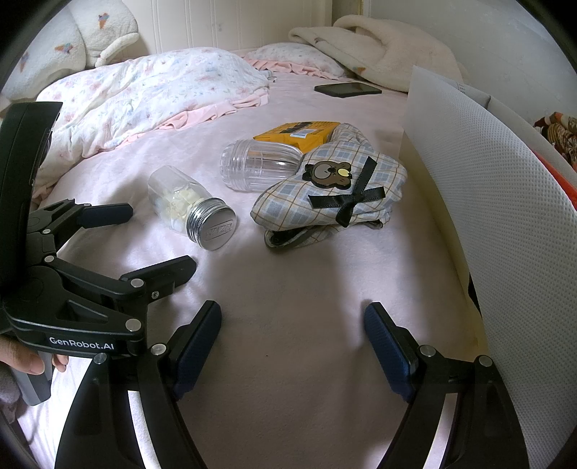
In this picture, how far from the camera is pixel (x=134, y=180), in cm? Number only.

19.3

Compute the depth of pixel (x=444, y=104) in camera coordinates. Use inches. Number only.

3.6

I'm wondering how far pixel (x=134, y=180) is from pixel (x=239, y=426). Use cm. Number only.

24.9

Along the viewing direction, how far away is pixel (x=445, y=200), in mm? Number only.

110

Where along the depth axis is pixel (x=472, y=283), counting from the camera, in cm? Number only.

8.6

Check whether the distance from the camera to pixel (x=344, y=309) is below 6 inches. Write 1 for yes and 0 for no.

1

